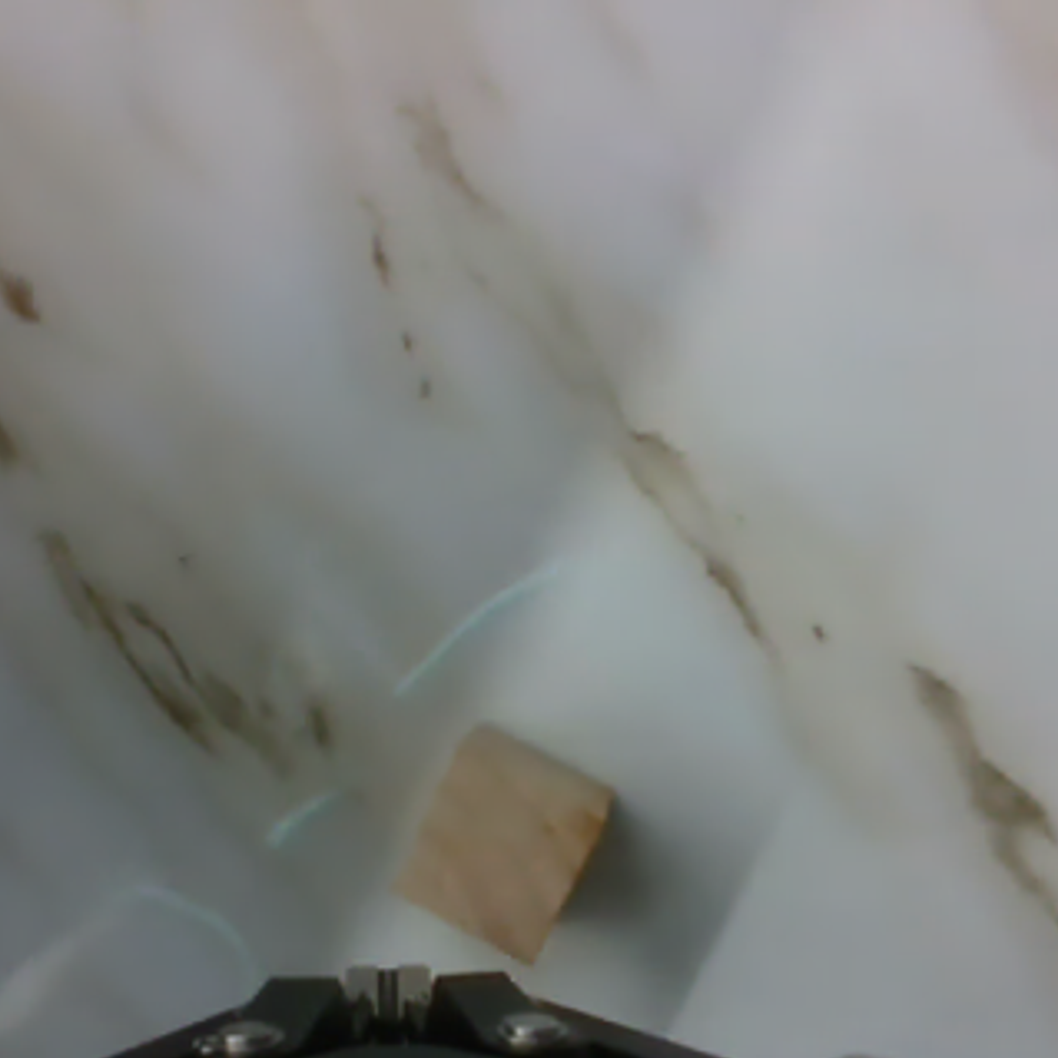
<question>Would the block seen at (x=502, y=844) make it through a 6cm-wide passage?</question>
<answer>yep</answer>
